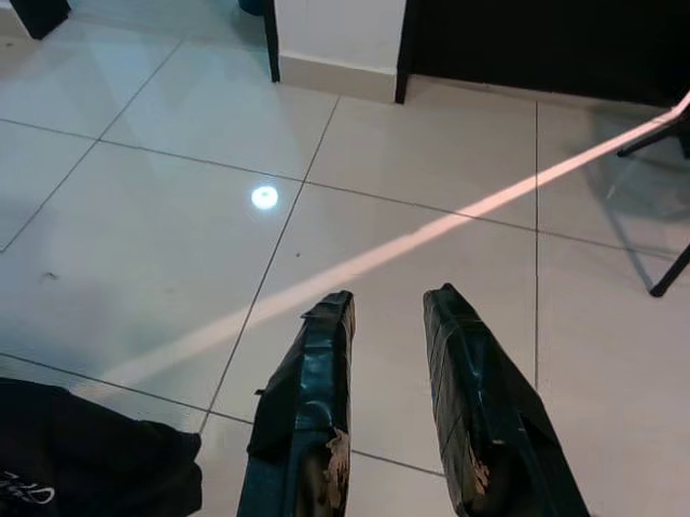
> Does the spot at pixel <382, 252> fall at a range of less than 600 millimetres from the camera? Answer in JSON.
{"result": false}
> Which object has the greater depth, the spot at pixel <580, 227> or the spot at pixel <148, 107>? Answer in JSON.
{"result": "spot at pixel <148, 107>"}
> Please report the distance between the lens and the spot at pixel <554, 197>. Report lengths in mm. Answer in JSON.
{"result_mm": 1002}
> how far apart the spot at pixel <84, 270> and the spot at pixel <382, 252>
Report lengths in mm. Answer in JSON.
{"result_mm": 603}
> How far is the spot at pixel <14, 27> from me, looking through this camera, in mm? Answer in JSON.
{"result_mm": 1257}
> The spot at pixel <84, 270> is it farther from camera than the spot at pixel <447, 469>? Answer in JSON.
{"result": true}
